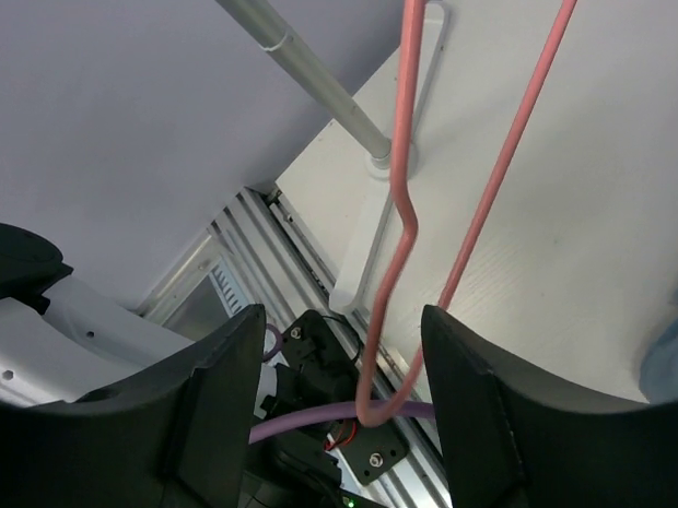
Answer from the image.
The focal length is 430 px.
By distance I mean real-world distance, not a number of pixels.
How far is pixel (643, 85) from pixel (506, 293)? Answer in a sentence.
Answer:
The vector from pixel (643, 85) to pixel (506, 293) has a length of 23.4cm.
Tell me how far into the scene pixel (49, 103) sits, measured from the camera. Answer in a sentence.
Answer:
The camera sees pixel (49, 103) at a depth of 39.1cm.
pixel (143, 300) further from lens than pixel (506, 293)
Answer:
yes
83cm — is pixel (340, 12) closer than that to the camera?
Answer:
yes
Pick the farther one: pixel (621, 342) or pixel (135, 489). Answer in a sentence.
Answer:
In this photo, of pixel (621, 342) and pixel (135, 489), the more distant one is pixel (621, 342).
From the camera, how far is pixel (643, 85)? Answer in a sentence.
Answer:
The camera is separated from pixel (643, 85) by 39.7cm.
